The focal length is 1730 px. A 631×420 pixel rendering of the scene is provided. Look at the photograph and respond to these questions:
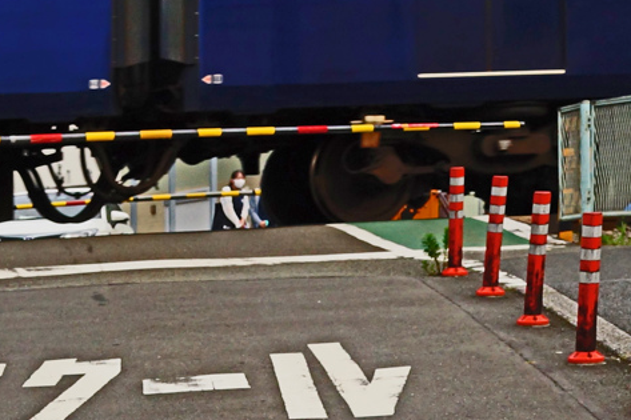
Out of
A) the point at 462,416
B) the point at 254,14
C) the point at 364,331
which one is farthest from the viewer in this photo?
the point at 254,14

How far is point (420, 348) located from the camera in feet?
32.6

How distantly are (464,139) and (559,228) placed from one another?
3.88 feet

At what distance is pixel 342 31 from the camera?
14.8 metres

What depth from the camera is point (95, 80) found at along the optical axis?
48.0 feet

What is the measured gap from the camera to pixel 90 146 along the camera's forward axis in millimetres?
15390

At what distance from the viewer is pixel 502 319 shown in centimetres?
1078

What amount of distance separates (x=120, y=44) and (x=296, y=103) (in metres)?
1.60

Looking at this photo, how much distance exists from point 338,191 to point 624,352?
21.9ft

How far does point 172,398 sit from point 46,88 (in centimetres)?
625

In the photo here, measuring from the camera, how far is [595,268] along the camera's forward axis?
9205 millimetres

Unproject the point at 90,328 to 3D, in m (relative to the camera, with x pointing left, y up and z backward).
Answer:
(1.42, -0.75, -10.93)

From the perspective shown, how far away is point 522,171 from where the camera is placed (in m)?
16.3

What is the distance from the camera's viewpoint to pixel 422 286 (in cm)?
1220

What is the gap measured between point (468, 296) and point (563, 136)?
418 cm

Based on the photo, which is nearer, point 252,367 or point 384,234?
point 252,367

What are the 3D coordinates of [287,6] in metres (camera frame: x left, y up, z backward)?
(0.24, 1.74, -14.70)

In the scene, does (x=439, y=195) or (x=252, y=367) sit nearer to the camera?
(x=252, y=367)

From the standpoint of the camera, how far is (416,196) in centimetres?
1630

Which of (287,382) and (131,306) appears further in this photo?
(131,306)

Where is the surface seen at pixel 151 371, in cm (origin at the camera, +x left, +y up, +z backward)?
(90, -89, -956)

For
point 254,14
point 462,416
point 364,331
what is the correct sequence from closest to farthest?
point 462,416 < point 364,331 < point 254,14

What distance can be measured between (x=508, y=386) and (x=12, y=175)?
318 inches
